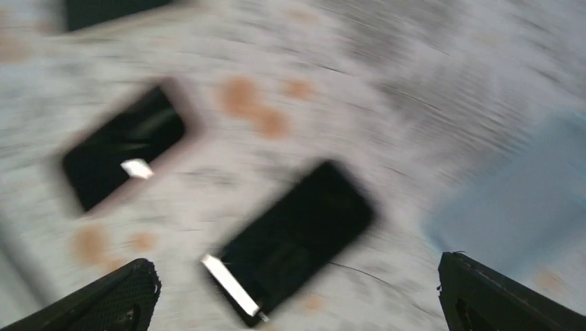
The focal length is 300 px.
Prompt: Distance of the pale blue case at x=511, y=200 from camera < 50 cm?
1. Yes 2. No
Response: 1. Yes

Prompt: Distance of the spot at x=206, y=147 from camera < 50 cm?
1. Yes 2. No
Response: 1. Yes

Prompt: Distance of the spot at x=312, y=74 from camera < 50 cm?
1. Yes 2. No
Response: 1. Yes

Prompt: Distance of the spot at x=423, y=294 from camera < 37 cm?
1. No 2. Yes
Response: 2. Yes

Prompt: Distance of the spot at x=45, y=30 from camera < 50 cm?
1. Yes 2. No
Response: 1. Yes

